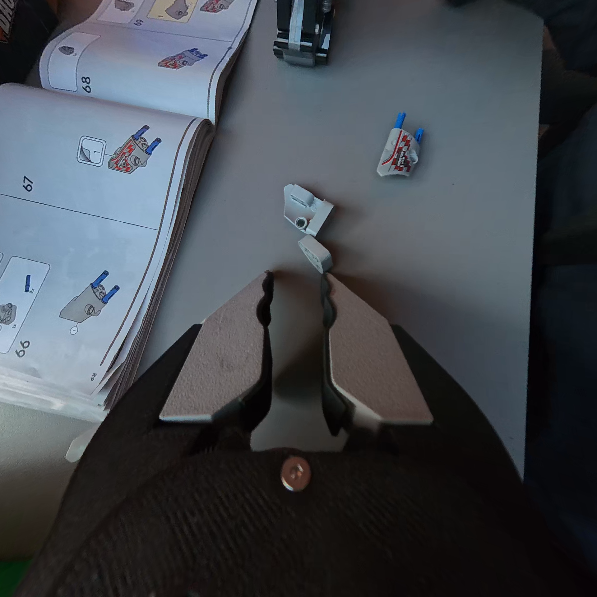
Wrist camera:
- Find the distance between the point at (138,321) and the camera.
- ~5.6 inches
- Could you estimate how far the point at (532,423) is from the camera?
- ~5.8 inches
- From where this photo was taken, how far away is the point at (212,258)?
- ~6.2 inches
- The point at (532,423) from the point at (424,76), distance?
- ~10.0 inches
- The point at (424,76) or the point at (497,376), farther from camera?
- the point at (424,76)
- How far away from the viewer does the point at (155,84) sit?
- ~6.8 inches
